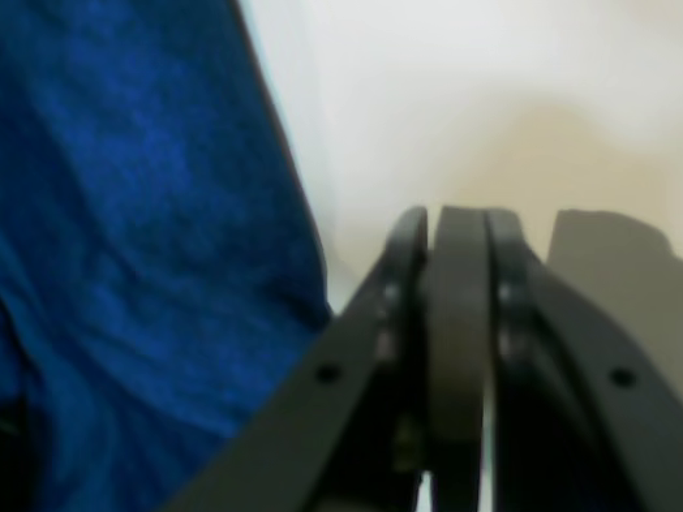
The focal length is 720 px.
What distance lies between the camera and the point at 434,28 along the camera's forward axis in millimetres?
171

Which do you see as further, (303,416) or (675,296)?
(675,296)

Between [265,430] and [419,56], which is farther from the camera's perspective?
[419,56]

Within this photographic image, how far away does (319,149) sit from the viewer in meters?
0.202

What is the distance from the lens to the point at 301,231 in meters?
0.212

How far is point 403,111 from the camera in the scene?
0.599 feet

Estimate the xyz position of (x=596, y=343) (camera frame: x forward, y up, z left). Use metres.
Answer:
(0.083, -0.011, -0.031)

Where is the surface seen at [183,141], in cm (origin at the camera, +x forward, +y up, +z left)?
(20.5, 3.0, 4.1)

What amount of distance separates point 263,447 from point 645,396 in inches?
1.62

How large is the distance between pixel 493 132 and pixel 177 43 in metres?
0.085

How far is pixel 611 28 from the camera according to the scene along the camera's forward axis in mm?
145

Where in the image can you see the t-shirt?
(65, 206)

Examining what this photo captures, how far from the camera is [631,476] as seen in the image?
62 millimetres

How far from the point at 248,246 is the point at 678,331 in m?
0.119

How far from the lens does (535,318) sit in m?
0.090

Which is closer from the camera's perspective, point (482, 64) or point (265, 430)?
point (265, 430)

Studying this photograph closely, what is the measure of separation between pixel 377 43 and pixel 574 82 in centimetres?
5.2

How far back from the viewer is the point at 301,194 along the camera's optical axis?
0.211 metres
